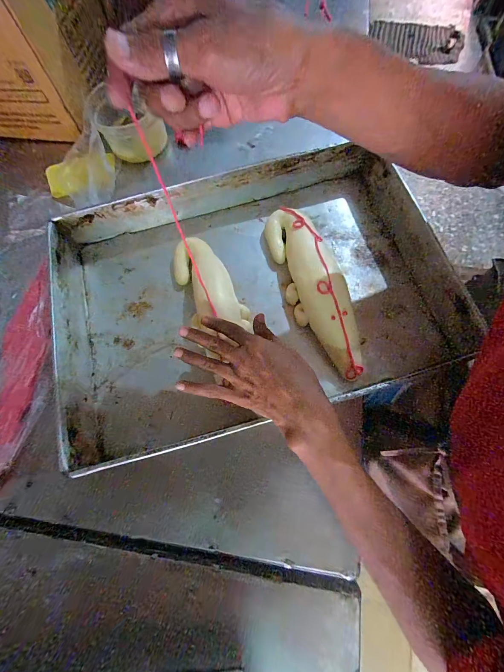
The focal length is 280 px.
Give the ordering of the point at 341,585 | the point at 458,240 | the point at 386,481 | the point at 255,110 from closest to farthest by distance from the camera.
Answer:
the point at 255,110 < the point at 341,585 < the point at 386,481 < the point at 458,240

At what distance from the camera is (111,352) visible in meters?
0.410

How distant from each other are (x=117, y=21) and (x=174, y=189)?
431mm

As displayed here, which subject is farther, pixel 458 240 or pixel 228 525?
pixel 458 240

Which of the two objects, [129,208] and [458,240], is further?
[458,240]

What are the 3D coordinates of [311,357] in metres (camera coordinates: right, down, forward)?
(0.084, 0.030, 0.395)

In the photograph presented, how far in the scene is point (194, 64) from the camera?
178 millimetres

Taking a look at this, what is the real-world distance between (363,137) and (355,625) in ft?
1.611

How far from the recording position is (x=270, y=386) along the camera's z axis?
11.01 inches

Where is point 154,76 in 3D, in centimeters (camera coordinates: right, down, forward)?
(-6.3, -16.9, 18.4)

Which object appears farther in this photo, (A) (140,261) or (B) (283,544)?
(A) (140,261)

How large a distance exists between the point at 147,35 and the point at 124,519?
1.481 ft

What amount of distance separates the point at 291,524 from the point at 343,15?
1036mm

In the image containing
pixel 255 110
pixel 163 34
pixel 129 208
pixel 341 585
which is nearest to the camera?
pixel 163 34

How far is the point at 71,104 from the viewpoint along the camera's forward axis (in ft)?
1.608

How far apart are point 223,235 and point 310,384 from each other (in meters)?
0.297

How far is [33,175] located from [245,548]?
71.7cm

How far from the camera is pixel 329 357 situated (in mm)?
392

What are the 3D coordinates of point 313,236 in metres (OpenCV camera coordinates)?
(0.088, -0.142, 0.404)

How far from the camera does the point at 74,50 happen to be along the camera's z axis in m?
0.470

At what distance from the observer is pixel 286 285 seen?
42.1cm

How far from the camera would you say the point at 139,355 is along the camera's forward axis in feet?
1.339

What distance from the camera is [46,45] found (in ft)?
1.419
